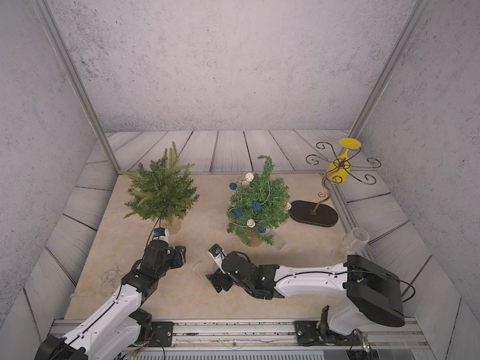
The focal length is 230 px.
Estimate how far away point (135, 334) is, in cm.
61.6
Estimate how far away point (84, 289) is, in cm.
84.7
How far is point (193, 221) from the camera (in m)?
1.040
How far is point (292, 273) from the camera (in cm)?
55.6
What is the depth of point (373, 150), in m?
0.973
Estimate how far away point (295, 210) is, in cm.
105.4
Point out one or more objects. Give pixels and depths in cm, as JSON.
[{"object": "small christmas tree wooden base", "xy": [250, 237], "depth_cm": 83.5}, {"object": "black scroll wire stand", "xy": [341, 167], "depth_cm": 82.2}, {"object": "left fern tree wooden base", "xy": [164, 190], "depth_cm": 72.2}, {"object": "yellow plastic goblet", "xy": [338, 170], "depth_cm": 84.0}, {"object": "clear plastic wine glass", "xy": [356, 238], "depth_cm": 77.5}]
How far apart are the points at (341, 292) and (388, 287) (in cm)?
9.4
